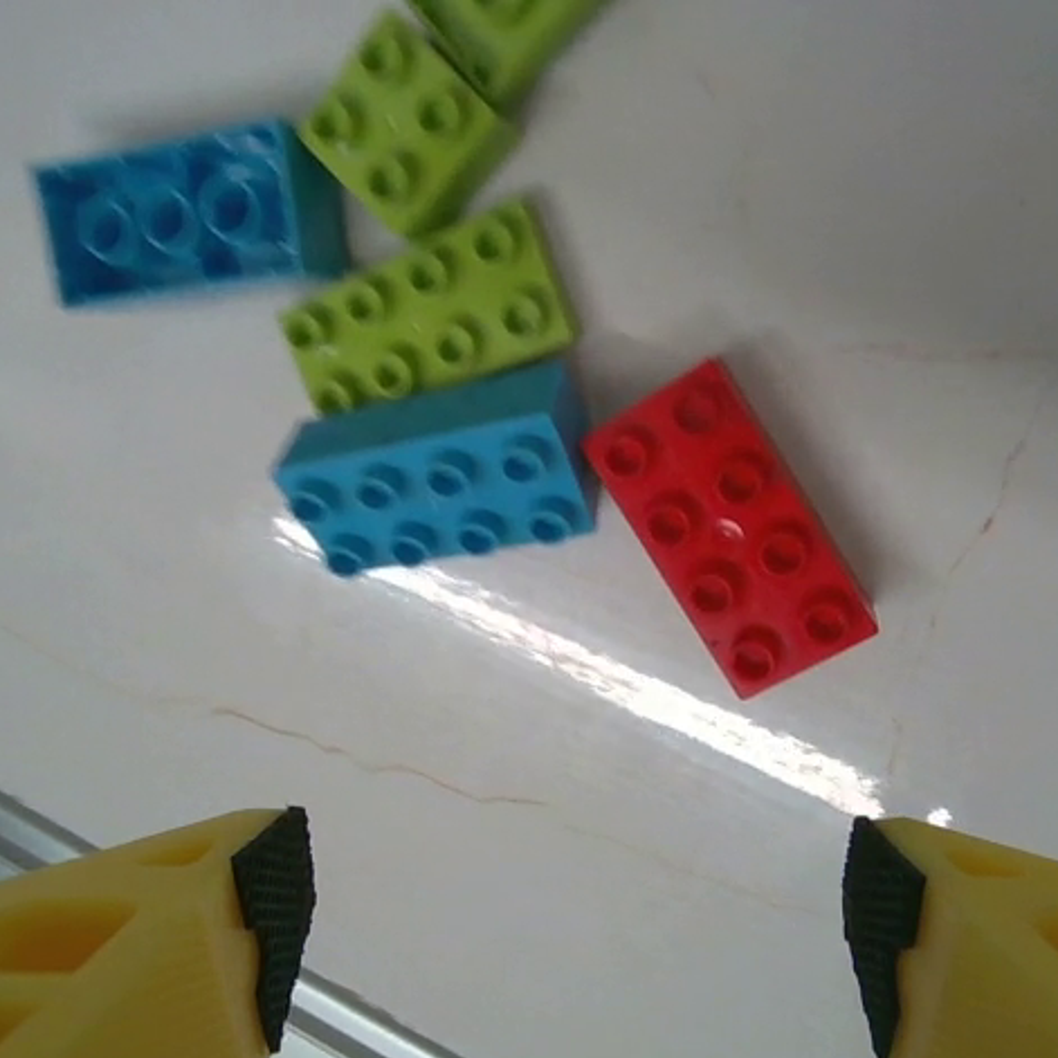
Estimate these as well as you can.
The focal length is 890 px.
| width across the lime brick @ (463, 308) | 3 cm |
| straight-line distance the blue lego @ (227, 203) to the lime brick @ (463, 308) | 5 cm |
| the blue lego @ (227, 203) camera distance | 19 cm |
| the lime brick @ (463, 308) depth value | 19 cm |
